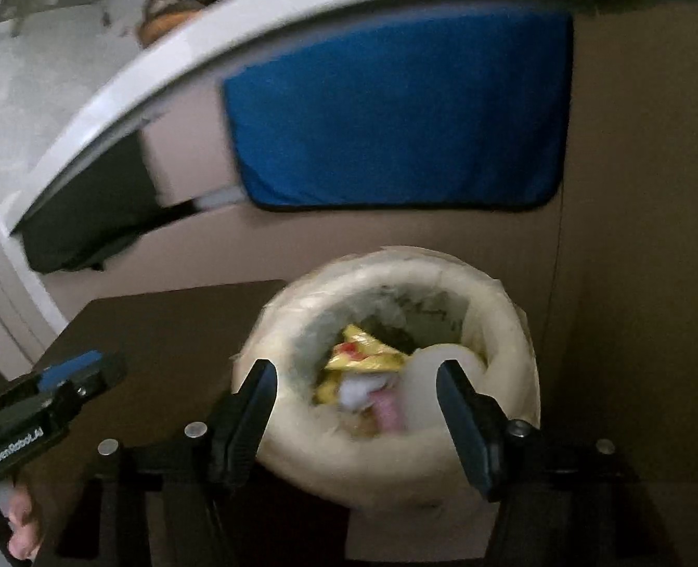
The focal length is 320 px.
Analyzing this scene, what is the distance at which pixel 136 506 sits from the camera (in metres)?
0.051

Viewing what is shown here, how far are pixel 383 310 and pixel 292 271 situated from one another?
15.0 centimetres

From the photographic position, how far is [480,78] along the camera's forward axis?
9.48 inches

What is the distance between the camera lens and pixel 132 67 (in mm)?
258

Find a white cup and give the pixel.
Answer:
(430, 370)

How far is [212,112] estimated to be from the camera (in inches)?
12.43

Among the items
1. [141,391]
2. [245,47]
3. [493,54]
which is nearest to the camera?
[493,54]

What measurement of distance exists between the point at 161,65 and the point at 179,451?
39.0 centimetres

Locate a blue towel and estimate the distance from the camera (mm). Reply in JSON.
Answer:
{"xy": [399, 112], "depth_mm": 280}

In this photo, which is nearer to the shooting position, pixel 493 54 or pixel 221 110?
pixel 493 54

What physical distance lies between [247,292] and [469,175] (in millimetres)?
326

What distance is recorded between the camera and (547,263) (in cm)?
34.8

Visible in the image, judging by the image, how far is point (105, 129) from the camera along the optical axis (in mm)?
324

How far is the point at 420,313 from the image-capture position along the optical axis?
1.140 feet

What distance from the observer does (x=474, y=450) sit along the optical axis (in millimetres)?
72

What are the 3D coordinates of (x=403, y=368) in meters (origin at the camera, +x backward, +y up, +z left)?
(-0.282, -0.077, -0.050)

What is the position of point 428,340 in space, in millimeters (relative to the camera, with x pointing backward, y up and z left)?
(-359, -66, -92)

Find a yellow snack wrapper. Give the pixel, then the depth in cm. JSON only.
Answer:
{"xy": [360, 359], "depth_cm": 28.7}

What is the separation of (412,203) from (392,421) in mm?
225

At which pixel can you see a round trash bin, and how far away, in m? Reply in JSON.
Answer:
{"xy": [508, 340], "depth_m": 0.216}

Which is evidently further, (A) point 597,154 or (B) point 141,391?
(B) point 141,391
